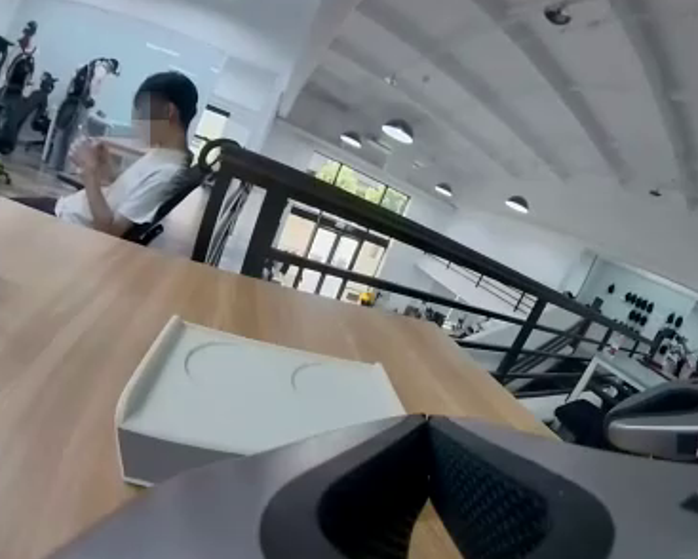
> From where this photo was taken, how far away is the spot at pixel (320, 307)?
69.4 cm
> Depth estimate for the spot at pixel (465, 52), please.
324.9 cm
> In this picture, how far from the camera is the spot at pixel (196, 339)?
30.0 cm
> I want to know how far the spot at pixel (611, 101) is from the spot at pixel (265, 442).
487.4 cm
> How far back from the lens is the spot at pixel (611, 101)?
244.7 cm
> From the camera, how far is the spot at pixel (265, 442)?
21.7 cm
